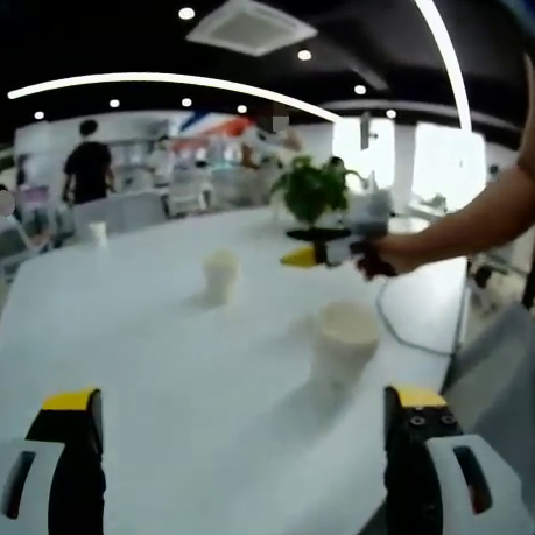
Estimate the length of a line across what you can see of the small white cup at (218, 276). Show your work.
Real size ≈ 6.5 cm
Edge pixels: (205, 276), (237, 276)
Size in pixels = 237 - 205 = 32 px
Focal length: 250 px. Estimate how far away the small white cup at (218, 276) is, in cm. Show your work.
Distance = focal length * real size / size in pixels = 250 * 6.5 / 32 = 50.8 cm
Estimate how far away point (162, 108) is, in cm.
482.9
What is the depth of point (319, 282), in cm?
59.0
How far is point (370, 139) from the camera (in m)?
4.33
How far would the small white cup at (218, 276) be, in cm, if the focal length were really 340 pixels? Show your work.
Distance = focal length * real size / size in pixels = 340 * 6.5 / 32 = 69.1 cm
